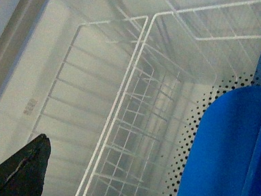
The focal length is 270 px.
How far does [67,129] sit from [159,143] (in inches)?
7.94

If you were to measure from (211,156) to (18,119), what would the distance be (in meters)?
0.477

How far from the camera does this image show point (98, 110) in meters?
0.641

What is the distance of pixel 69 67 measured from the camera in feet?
1.908

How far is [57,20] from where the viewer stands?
21.56 inches

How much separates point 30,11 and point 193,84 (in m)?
0.395

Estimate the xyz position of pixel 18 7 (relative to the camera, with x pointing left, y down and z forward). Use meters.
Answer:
(0.118, -0.095, 0.285)

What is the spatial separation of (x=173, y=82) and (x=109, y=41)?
0.553 ft

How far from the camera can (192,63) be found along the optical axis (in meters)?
0.523

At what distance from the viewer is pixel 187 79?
23.32 inches

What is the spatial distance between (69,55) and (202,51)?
11.02 inches

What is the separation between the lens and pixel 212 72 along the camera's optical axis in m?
0.514

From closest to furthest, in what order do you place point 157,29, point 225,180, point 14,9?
point 225,180 → point 14,9 → point 157,29

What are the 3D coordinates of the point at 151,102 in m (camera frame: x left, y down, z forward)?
(-0.047, 0.009, 0.612)

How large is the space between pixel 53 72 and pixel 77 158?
0.652 feet

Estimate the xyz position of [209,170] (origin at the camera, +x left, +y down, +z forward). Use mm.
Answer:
(-33, 31, 114)

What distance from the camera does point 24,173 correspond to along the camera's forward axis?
8.2cm

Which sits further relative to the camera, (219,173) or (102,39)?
(102,39)

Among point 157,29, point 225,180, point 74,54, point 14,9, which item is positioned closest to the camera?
point 225,180

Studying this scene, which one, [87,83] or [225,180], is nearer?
[225,180]

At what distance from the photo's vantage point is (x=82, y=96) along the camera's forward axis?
60.9 centimetres

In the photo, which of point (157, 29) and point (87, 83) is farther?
point (87, 83)

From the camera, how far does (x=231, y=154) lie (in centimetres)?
11.0
